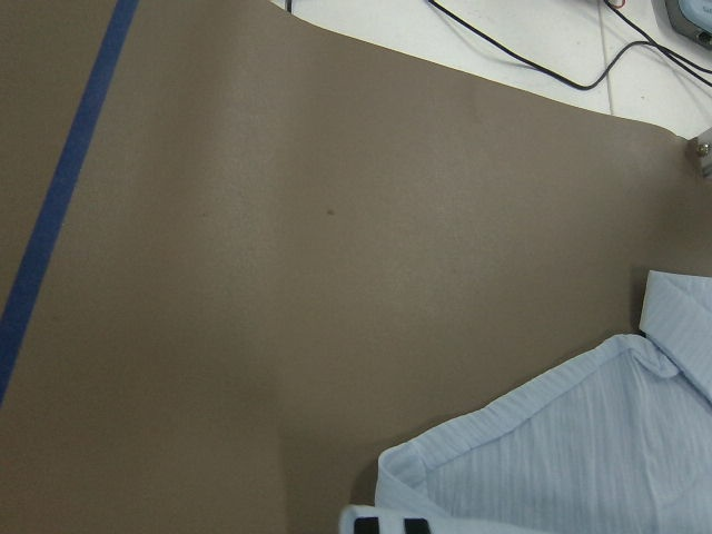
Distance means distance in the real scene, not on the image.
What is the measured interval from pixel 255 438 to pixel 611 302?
209 mm

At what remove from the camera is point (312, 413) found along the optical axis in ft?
0.735

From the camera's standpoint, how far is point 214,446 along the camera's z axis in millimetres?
208

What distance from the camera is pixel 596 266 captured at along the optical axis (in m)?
0.299

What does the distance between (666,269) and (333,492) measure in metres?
0.241

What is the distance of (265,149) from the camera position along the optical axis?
26.2 cm

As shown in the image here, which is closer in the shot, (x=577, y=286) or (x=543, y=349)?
(x=543, y=349)

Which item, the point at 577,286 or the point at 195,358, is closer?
the point at 195,358

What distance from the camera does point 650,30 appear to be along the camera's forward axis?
1.879 ft

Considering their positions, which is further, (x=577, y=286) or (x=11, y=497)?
(x=577, y=286)

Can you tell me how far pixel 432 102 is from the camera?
0.999ft

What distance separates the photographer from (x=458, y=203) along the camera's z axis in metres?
0.285

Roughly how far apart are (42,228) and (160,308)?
0.196 ft

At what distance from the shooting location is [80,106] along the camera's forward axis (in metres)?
0.241

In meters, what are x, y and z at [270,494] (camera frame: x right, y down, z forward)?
(-0.034, 0.090, 0.208)

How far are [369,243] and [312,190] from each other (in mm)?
39

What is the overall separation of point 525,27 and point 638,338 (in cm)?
35.9

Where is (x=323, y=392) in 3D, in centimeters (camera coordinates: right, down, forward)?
(-1.5, 5.4, 22.8)

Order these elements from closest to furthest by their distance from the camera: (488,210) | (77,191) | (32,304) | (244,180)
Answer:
(32,304) < (77,191) < (244,180) < (488,210)

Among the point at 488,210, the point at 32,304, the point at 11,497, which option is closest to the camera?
the point at 11,497

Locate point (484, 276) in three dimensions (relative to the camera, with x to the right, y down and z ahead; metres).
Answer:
(0.068, 0.003, 0.274)

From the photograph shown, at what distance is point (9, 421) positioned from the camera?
7.52 inches

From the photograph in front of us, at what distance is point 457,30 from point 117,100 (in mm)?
346
